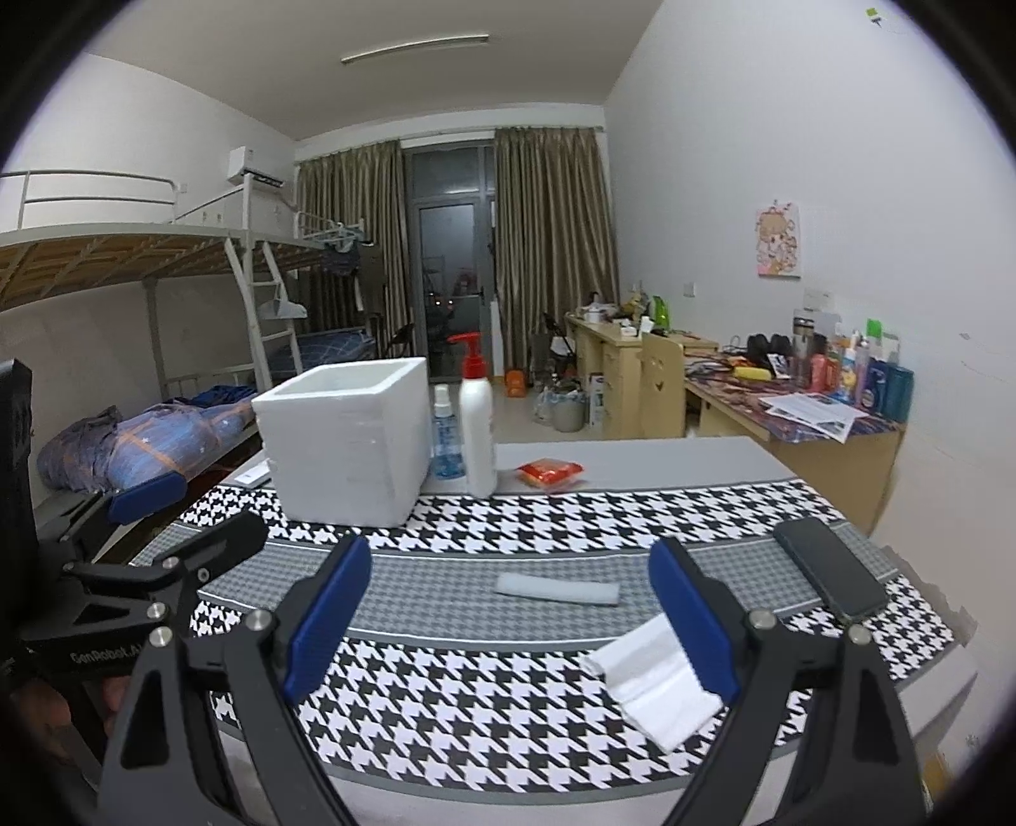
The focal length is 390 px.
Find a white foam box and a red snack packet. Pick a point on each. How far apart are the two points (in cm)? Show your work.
White foam box: pixel (343, 431), depth ~ 37.8 cm
Red snack packet: pixel (545, 474), depth ~ 49.0 cm
Difference in the image plane ~ 22.3 cm
Depth difference = 49.0 - 37.8 = 11.2 cm
Total distance = sqrt(difference in the image plane**2 + depth difference**2) = sqrt(22.3**2 + 11.2**2) = 25.0 cm
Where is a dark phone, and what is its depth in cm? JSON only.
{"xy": [830, 566], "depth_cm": 27.2}
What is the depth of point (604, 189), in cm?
330.7
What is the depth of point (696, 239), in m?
1.861
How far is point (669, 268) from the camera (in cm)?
231.8
